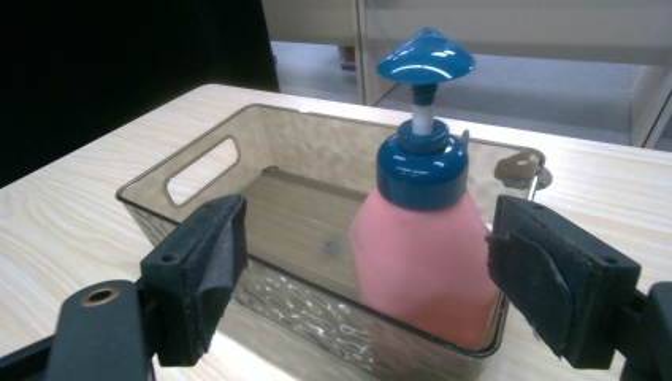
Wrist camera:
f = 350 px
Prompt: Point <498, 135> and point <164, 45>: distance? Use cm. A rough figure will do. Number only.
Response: 123

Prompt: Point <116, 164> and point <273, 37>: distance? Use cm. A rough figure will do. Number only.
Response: 166

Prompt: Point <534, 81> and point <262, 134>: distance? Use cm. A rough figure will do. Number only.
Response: 203

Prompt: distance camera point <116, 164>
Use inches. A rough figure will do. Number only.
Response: 17

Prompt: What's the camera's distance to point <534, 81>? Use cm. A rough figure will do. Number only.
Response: 191

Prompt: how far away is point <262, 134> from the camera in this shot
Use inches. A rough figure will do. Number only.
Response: 14

